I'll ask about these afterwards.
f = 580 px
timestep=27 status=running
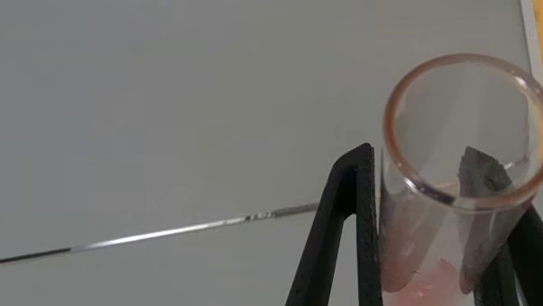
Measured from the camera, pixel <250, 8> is 0.40 metres away.
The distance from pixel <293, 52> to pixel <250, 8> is 0.04 metres.
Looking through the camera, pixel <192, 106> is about 0.39 metres away.
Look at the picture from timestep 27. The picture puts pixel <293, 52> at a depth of 0.40 metres.
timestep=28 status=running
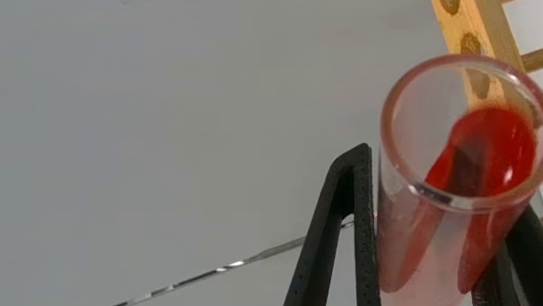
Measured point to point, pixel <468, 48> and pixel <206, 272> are 0.26 metres apart.
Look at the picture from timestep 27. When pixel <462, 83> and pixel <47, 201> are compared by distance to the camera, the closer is pixel <462, 83>.
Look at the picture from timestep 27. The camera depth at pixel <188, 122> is 0.39 metres.
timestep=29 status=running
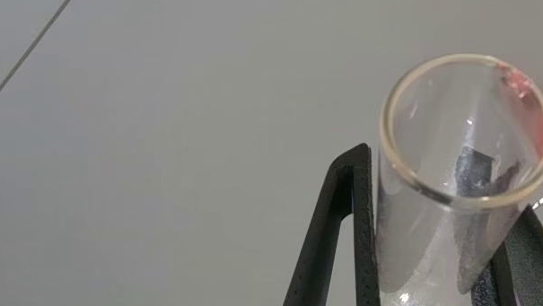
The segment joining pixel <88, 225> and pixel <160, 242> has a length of 0.08 metres.
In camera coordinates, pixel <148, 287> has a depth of 0.54 metres.
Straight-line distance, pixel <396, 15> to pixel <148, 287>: 0.32 metres.
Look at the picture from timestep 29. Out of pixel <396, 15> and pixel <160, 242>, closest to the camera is pixel <396, 15>.
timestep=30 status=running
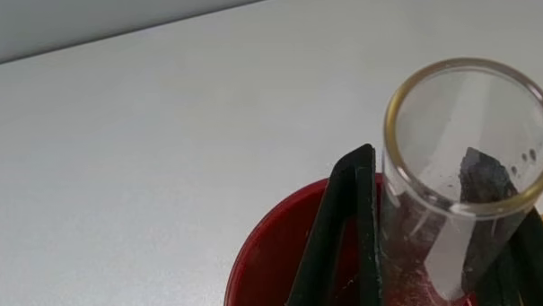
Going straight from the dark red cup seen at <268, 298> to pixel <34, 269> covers 0.18 metres.
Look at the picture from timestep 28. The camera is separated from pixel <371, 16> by 0.40 metres.
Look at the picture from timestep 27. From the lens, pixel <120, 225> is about 0.39 metres away.
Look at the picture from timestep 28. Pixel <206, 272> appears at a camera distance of 0.40 metres.
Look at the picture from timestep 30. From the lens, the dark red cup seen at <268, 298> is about 0.20 metres away.
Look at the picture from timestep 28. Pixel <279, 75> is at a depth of 0.40 metres.
